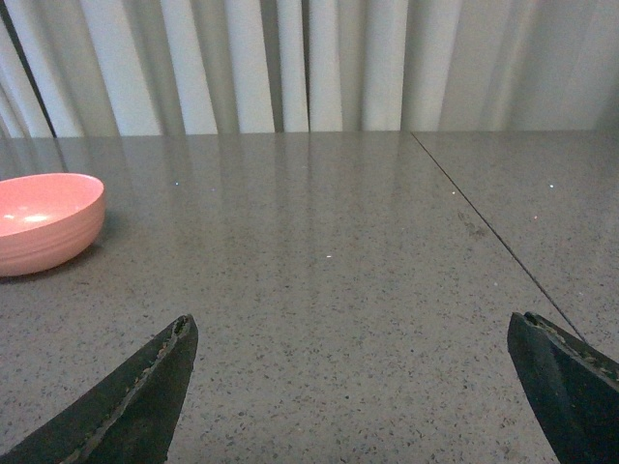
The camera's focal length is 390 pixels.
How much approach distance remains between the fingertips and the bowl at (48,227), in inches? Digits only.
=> 6.9
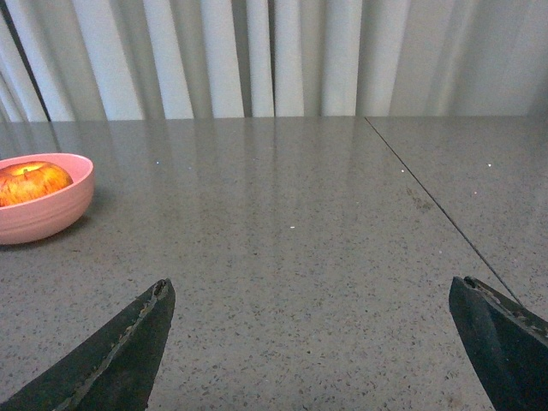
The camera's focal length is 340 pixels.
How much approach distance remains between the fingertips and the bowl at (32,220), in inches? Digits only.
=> 6.7
